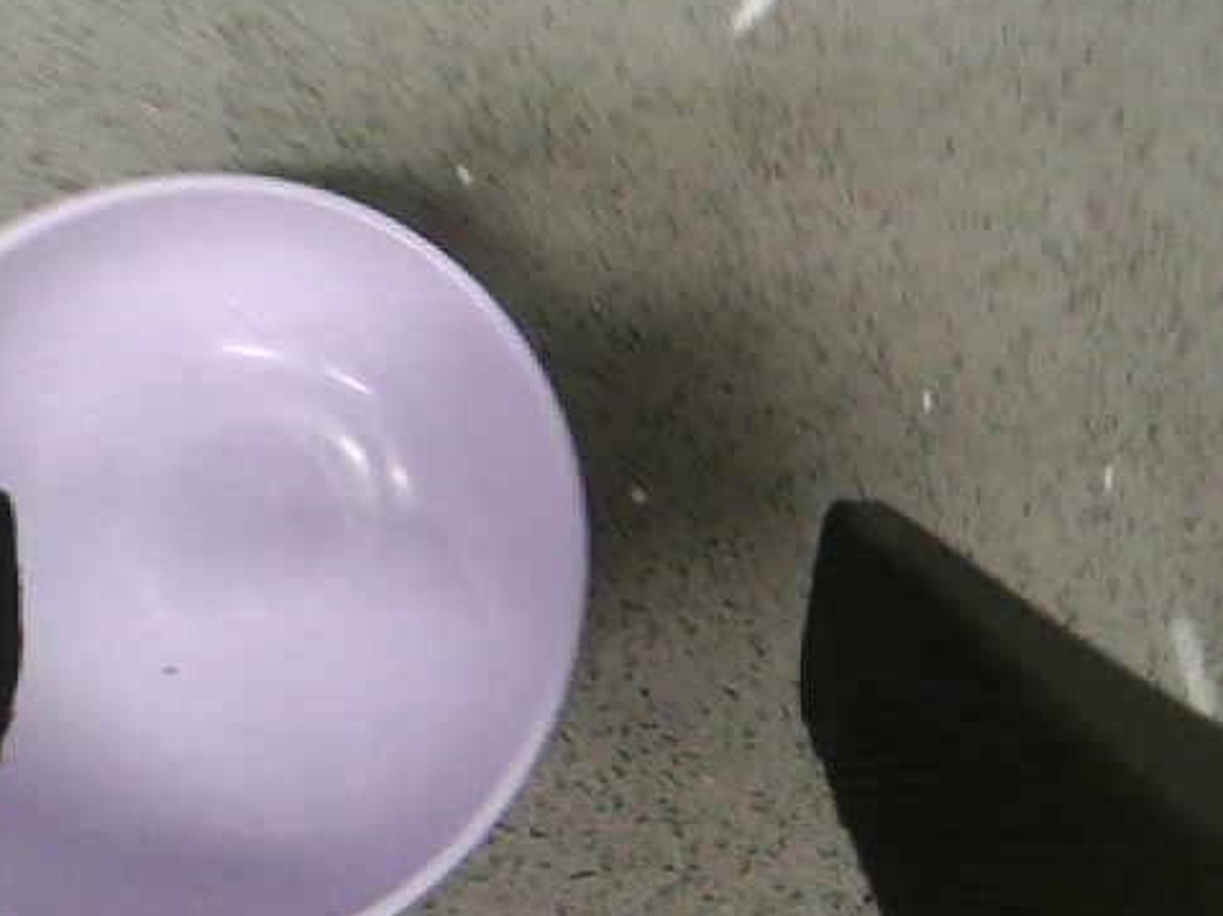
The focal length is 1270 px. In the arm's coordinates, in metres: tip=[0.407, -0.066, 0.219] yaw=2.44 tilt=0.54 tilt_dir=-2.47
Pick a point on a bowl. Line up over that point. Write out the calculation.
Bowl: at (277, 441)
Spot straight below the gripper: (326, 530)
Offset right in the picture ≈ -0.010 m
Offset up in the picture ≈ 0.019 m
Picture right, in the arm's axes = (cos(yaw), sin(yaw)) = (cos(2.44), sin(2.44)) = (-0.764, 0.645)
Picture up, in the arm's axes = (-sin(yaw), cos(yaw)) = (-0.645, -0.764)
Move = offset right * picture right + offset up * picture up = -0.010 * (-0.764, 0.645) + 0.019 * (-0.645, -0.764) = (-0.005, -0.021) m
New position = tip + move = (0.407, -0.066) + (-0.005, -0.021) = (0.402, -0.087) m
Distance to move = sqrt((-0.005)^2 + (-0.021)^2) = 0.022 m
Lined up before the move (within 0.02 m)? 0.022 >= 0.02, so no
